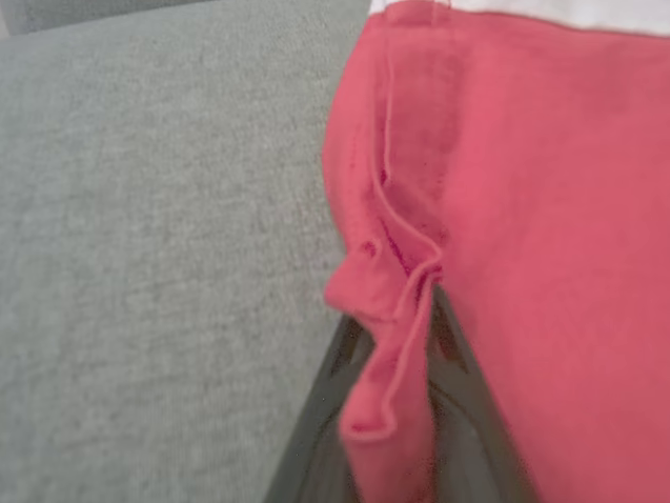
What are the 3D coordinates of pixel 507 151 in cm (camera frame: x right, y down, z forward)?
(3.9, -2.3, 11.3)

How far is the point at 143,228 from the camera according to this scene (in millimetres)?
119

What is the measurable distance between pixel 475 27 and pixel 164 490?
133 mm

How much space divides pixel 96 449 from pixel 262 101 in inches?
3.55

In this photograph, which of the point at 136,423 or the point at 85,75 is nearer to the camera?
the point at 136,423

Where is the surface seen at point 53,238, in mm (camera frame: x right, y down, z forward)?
(-63, -3, 121)

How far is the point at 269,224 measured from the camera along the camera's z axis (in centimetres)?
11.5

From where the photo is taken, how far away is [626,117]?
116 millimetres

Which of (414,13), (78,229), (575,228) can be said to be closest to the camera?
(575,228)

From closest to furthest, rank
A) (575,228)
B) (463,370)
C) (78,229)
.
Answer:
1. (463,370)
2. (575,228)
3. (78,229)

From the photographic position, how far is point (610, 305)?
9.0cm

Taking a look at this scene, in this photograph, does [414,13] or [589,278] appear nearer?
[589,278]

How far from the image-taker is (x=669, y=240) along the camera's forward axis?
9.7 cm

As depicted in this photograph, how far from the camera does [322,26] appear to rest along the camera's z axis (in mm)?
157

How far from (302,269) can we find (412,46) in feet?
0.226

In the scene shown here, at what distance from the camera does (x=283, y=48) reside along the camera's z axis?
152 mm

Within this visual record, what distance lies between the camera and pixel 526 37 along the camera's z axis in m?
0.136

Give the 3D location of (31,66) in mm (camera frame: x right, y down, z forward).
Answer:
(-92, -56, 164)

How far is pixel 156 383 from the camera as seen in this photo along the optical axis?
0.323 ft

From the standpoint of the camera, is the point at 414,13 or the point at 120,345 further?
the point at 414,13

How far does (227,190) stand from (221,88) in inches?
1.51

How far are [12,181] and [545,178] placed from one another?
5.04 inches
